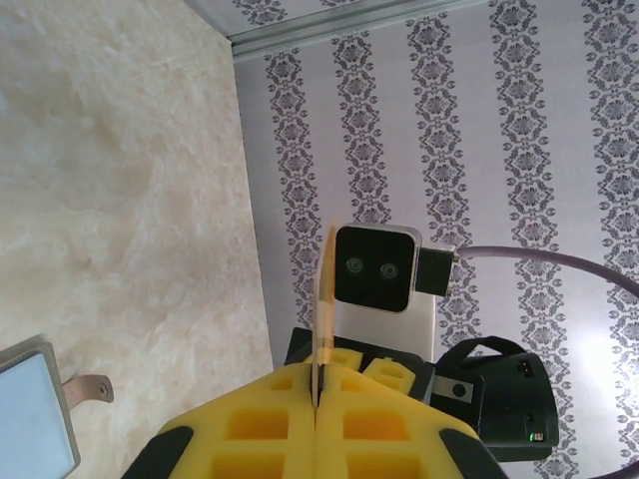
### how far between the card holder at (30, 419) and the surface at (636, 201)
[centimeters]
Estimated: 81.2 cm.

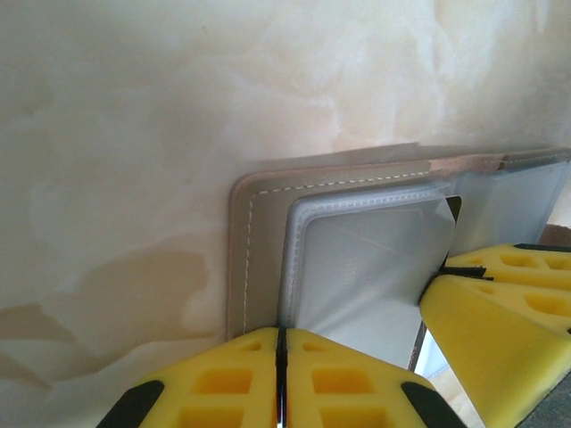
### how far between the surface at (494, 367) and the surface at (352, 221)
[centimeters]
Estimated: 5.3 cm.

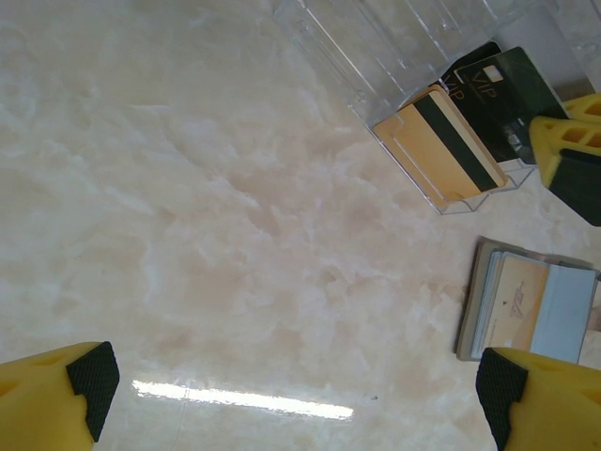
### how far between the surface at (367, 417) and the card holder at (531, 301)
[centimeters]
Estimated: 18.2 cm.

